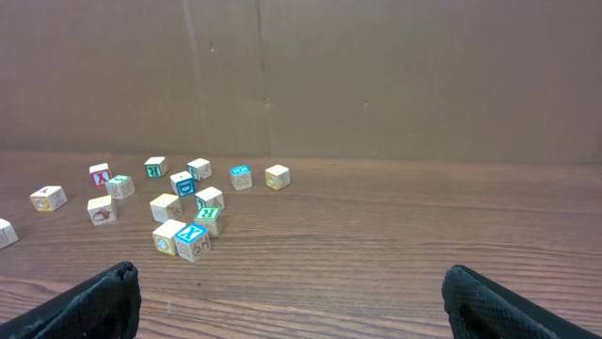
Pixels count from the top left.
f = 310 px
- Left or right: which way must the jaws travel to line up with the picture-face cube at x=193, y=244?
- The picture-face cube at x=193, y=244? left.
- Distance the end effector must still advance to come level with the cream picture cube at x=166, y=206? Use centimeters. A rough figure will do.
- Roughly 30 cm.
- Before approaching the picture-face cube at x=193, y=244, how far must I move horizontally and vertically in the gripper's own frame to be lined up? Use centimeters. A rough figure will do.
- The gripper should go 13 cm left and 16 cm down.
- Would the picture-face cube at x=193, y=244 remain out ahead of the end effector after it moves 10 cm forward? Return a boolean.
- true
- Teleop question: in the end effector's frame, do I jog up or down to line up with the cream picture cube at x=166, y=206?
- Shift down.
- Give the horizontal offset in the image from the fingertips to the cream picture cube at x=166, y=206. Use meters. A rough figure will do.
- My estimate is 0.19 m left.
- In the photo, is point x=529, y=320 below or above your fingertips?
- In the photo, point x=529, y=320 is below the fingertips.
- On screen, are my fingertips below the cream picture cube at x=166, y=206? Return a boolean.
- True.
